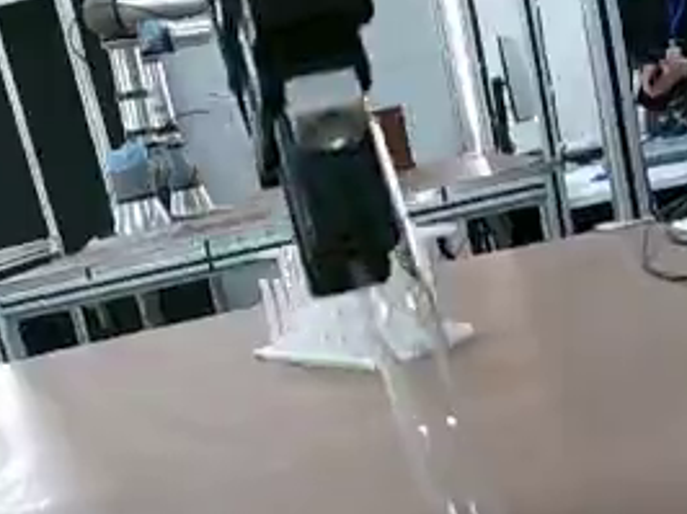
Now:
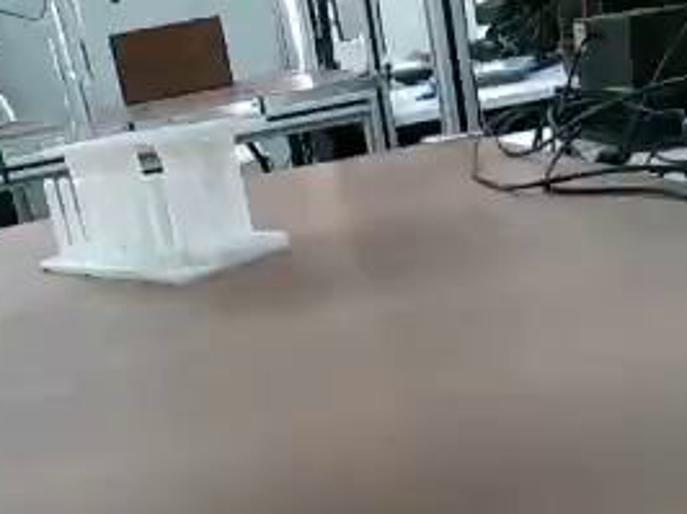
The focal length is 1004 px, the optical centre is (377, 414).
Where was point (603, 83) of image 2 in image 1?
out of view
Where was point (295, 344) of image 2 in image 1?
[483, 428]
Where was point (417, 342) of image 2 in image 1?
[590, 427]
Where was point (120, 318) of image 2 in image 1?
[328, 402]
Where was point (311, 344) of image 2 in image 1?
[497, 428]
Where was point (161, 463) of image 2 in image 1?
out of view
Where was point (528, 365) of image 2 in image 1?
out of view
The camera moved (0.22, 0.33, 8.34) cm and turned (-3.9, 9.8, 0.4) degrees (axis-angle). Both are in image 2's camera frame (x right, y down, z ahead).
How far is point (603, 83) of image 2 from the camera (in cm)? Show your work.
Match in image 1: out of view, so can't triangulate
Depth ≈ 103.5 cm
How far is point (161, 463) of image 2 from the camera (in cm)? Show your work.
Match in image 1: out of view, so can't triangulate
Depth ≈ 37.8 cm
